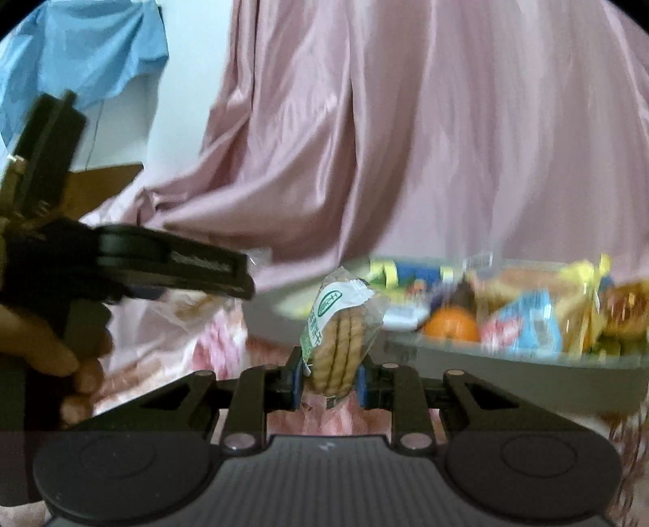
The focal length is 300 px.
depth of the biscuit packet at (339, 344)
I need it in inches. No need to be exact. ~4 in.
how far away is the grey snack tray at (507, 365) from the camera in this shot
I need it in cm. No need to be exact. ~14 cm.
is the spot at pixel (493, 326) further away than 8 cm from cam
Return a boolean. True
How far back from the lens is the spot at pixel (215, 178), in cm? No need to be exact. ~55 cm.
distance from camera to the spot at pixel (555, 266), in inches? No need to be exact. ~15 in.
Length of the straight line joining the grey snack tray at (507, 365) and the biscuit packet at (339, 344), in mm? ~101 mm.
